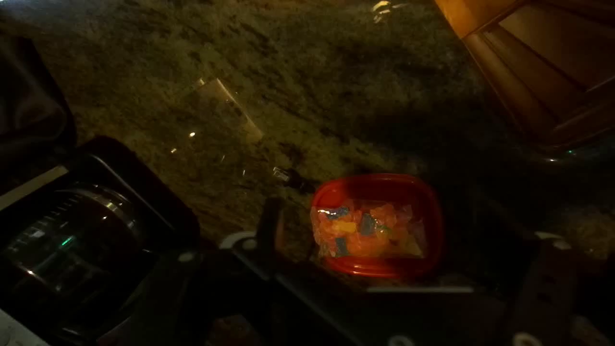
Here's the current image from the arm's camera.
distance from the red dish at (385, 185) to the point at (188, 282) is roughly 0.328m
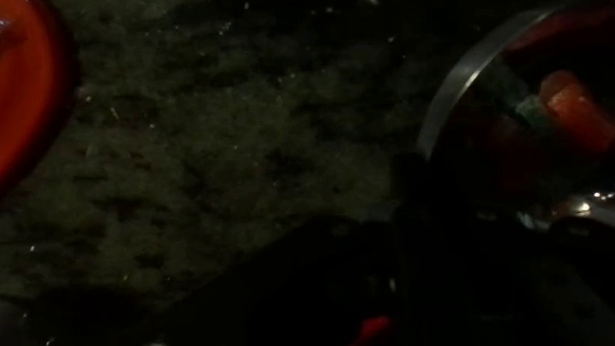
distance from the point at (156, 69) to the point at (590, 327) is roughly 0.240m
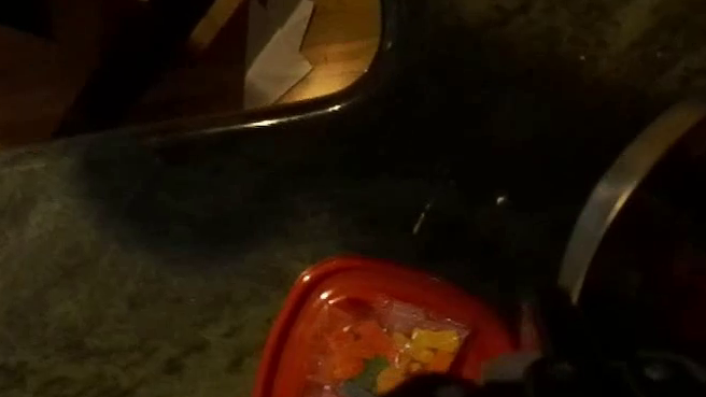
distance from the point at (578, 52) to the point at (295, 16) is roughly 1.003m
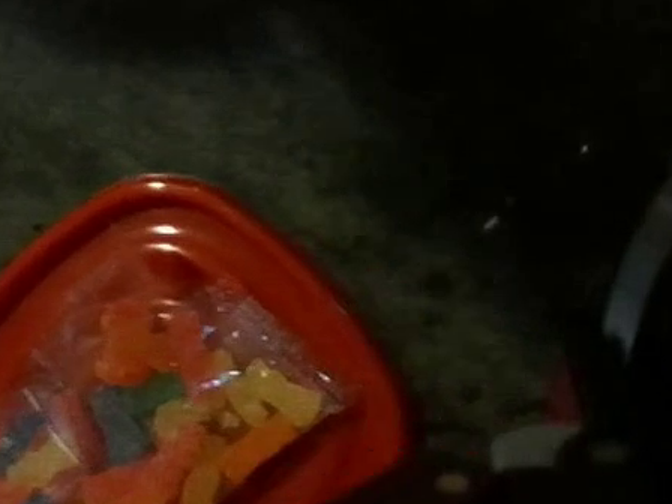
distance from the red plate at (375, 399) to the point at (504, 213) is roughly 0.078m
